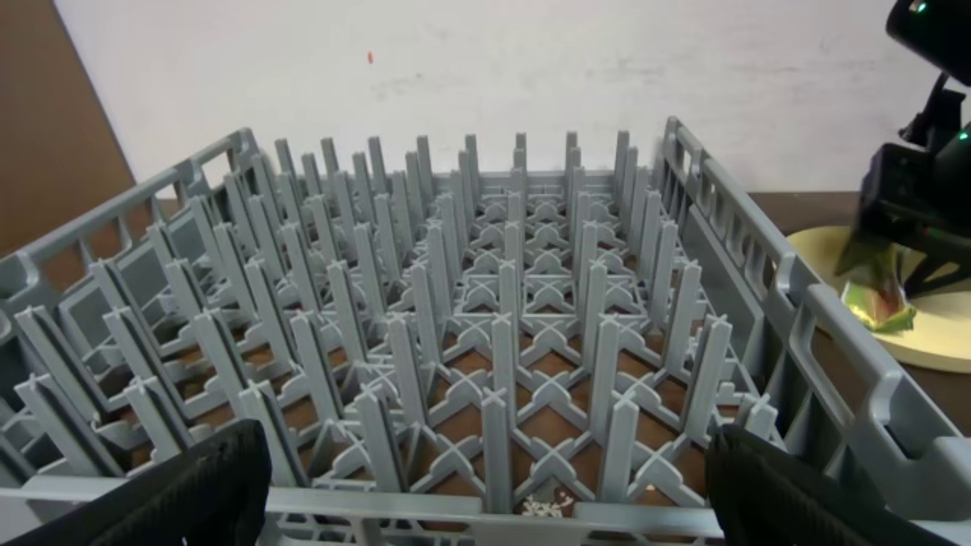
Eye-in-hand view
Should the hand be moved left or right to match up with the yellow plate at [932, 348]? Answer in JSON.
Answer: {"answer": "right"}
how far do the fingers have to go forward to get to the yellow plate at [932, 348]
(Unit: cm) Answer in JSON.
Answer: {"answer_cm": 21.0}
